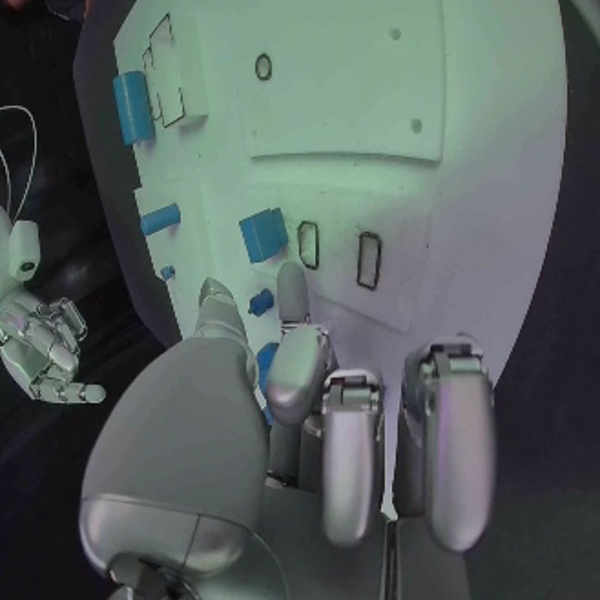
The image puts pixel 343,192 at a depth of 12.6 cm.
Between pixel 57,438 and pixel 132,197, the one more in the foreground is pixel 132,197.
From the look of it, pixel 239,119 is 14.8 cm from the camera.
